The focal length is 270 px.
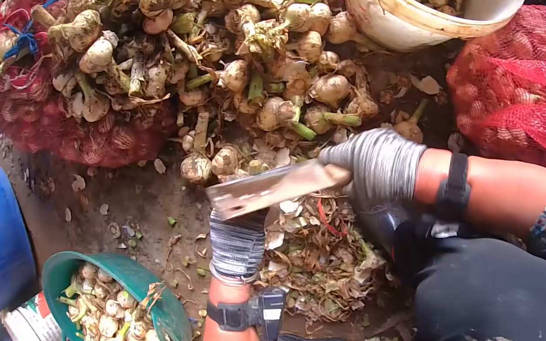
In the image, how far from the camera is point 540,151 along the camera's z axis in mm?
243

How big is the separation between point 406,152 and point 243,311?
0.877 ft

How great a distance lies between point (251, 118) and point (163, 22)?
250 millimetres

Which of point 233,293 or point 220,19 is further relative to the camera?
point 220,19

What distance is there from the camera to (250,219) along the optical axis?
0.986 feet

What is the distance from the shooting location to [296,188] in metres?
0.29

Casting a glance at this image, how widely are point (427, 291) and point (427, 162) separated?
0.466ft

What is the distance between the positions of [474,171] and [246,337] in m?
0.33

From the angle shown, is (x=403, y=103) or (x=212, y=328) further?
(x=403, y=103)

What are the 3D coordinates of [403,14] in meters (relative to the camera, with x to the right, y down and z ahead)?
(0.136, -0.184, 0.242)

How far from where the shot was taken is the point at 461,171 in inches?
9.03

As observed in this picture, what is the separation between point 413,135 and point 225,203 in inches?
13.49

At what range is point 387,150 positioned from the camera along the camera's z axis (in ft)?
0.91

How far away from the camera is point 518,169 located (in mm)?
193

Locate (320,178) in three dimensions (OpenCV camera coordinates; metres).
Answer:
(0.054, 0.009, 0.301)

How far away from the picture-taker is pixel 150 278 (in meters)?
0.57

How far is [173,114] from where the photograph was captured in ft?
1.64

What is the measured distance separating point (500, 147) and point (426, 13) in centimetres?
23.0

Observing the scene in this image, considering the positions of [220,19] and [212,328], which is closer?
[212,328]

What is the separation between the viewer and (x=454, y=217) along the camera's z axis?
0.829ft

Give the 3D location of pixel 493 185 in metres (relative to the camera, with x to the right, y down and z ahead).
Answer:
(0.221, 0.011, 0.204)
